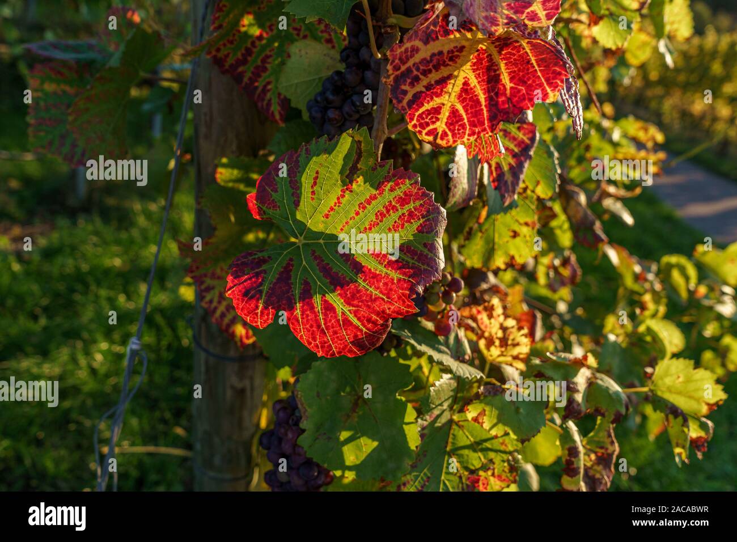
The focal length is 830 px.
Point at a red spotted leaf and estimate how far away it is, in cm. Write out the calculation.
Location: (339, 245)
Edge pixels: (295, 334), (385, 161)
Apparent span = √((385 - 295)² + (334 - 161)²) = 195 px
Physical span ≈ 13.1 cm
Distance from the camera = focal length · physical span / apparent span = 830 · 13.1 / 195 = 55.8 cm
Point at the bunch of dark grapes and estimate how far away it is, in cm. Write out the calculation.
Location: (290, 453)
Edge pixels: (275, 401), (301, 490)
Apparent span = √((301 - 275)² + (490 - 401)²) = 93 px
Physical span ≈ 8.3 cm
Distance from the camera = focal length · physical span / apparent span = 830 · 8.3 / 93 = 74.1 cm
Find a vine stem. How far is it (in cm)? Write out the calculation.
Location: (382, 98)
Edge pixels: (376, 156), (394, 26)
Apparent span = √((394 - 376)² + (156 - 26)²) = 131 px
Physical span ≈ 9.4 cm
Distance from the camera = focal length · physical span / apparent span = 830 · 9.4 / 131 = 59.6 cm
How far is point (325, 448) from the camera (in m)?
0.655
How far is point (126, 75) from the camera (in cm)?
80.6
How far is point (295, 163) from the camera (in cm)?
56.9
